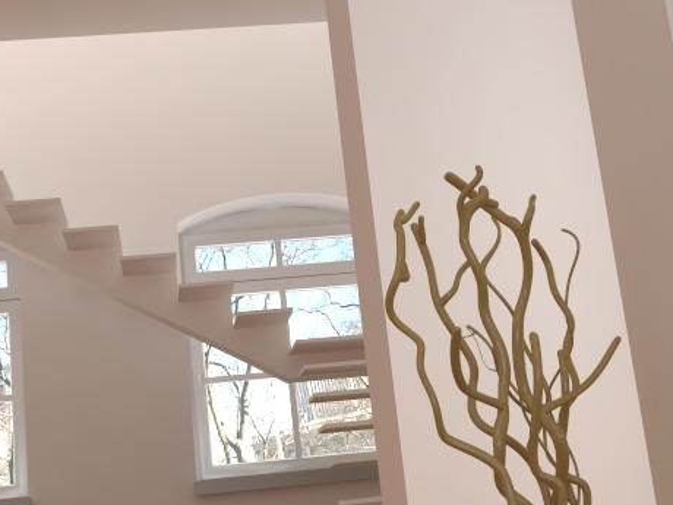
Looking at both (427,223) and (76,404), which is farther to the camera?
(76,404)

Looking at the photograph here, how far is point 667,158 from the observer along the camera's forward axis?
1.78 metres

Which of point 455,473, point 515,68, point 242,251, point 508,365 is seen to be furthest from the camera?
point 242,251

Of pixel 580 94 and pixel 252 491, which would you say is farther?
pixel 252 491

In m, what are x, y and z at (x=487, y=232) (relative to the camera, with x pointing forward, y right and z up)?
(4.21, 0.49, 0.07)

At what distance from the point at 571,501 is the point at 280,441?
324 inches

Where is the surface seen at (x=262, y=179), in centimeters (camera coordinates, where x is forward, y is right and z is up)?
(826, -47, 47)

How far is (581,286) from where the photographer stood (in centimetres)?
420

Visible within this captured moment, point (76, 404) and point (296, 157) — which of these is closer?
point (76, 404)

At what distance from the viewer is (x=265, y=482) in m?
7.77

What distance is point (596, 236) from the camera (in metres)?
4.25

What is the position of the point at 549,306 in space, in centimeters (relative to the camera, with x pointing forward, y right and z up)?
(418, 68, -17)

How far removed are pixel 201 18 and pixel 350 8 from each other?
111 inches

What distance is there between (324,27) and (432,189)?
14.9ft

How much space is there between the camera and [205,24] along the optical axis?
708 centimetres

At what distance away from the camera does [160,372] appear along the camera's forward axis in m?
7.92

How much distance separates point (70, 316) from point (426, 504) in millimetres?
4383

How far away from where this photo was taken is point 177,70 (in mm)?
8354

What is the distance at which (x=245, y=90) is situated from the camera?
8.38 m

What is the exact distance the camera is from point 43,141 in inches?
321

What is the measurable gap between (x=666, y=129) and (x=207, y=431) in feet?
21.9

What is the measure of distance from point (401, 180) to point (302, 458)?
4.32 metres

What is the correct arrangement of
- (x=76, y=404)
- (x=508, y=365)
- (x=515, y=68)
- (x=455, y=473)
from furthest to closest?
1. (x=76, y=404)
2. (x=515, y=68)
3. (x=455, y=473)
4. (x=508, y=365)
